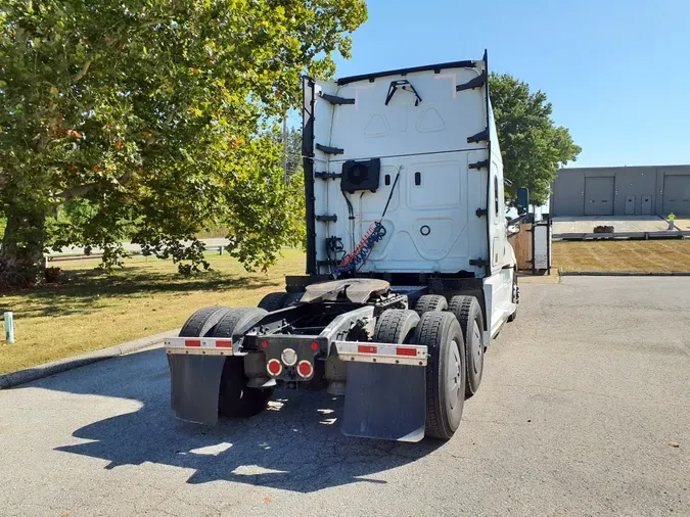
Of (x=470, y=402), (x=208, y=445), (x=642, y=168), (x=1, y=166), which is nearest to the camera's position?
(x=208, y=445)

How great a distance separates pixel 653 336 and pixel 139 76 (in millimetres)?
11004

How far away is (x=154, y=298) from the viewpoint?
1309 cm

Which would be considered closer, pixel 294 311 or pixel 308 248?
pixel 294 311

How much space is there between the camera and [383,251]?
7.18 metres

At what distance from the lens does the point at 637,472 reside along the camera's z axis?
3.69m

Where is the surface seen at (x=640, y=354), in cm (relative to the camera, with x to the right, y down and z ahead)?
(387, 125, 716)

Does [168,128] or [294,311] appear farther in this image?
[168,128]

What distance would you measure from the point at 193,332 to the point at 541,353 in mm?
4816

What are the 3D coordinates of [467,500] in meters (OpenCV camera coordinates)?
(0.75, 1.48, 3.36)

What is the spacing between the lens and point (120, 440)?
4.47 m

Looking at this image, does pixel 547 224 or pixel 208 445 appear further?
pixel 547 224

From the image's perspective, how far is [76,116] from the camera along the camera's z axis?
10430 millimetres

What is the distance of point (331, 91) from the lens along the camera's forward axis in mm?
7250

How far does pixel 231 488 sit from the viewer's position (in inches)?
141

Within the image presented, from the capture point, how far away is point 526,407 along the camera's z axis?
512 centimetres

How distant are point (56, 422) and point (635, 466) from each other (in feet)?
15.7

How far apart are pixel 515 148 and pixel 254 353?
44.8 meters

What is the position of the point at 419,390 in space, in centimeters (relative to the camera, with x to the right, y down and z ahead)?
(54, 95, 393)

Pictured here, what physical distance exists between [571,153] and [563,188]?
19.8 m

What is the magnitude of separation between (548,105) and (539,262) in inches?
1680

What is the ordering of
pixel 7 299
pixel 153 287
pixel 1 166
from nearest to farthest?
pixel 1 166, pixel 7 299, pixel 153 287

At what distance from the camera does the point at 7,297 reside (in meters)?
13.1
